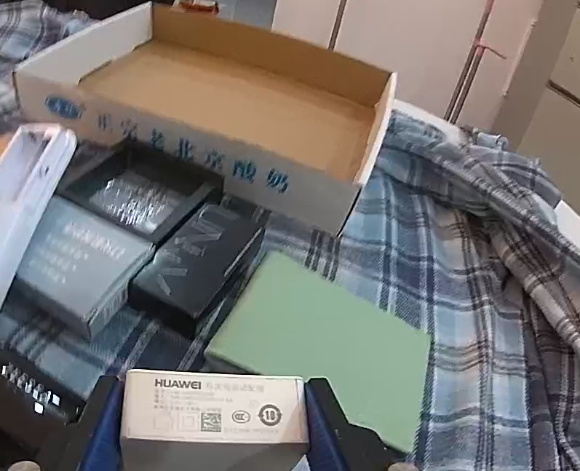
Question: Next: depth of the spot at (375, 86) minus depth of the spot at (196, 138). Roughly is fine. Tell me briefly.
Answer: 13 cm more distance.

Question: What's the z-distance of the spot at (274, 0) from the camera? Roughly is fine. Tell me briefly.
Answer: The camera is 374 cm from the spot at (274, 0).

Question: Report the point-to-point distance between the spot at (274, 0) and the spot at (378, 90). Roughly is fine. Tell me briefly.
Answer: roughly 394 cm

